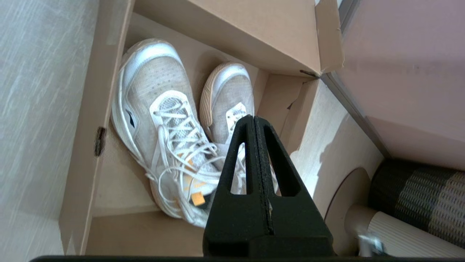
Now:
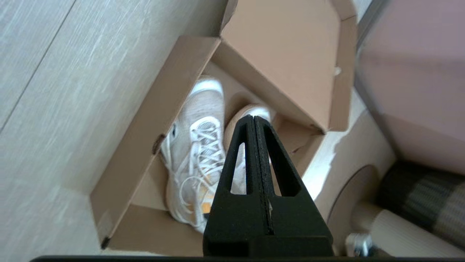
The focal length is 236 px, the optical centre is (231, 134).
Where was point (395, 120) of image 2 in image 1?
[379, 122]
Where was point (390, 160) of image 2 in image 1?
[378, 160]
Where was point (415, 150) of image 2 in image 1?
[401, 148]
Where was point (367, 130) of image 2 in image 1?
[352, 134]
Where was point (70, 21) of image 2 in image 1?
out of view
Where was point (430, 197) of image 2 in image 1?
[421, 193]
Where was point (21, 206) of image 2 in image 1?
out of view
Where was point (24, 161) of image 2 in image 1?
out of view
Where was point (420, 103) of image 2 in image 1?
[402, 105]
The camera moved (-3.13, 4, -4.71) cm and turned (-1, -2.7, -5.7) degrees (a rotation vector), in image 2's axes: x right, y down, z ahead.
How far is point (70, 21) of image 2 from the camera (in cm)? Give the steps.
In image 1: out of view, so can't triangulate
Depth ~ 27.8 cm
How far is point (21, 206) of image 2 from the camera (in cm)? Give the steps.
In image 1: out of view, so can't triangulate
Depth ~ 32.1 cm
